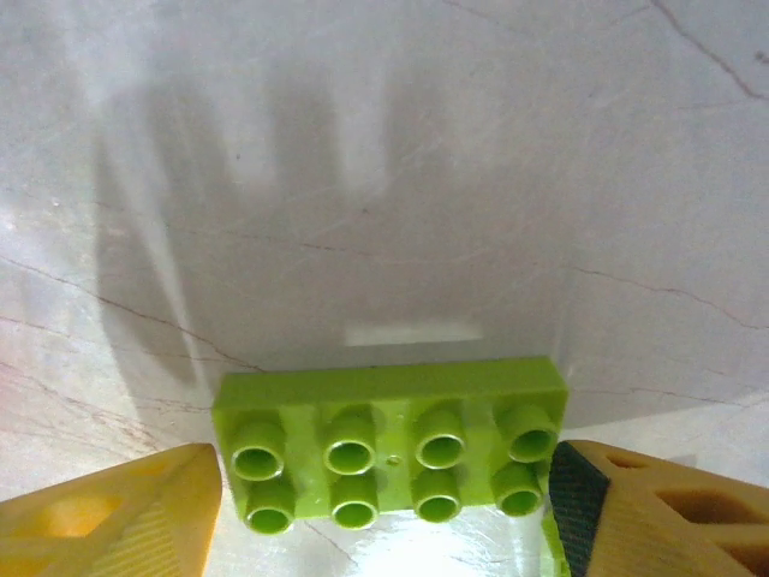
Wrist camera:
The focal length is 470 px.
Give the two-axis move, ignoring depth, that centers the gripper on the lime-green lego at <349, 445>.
0.7 cm left, then 0.8 cm up
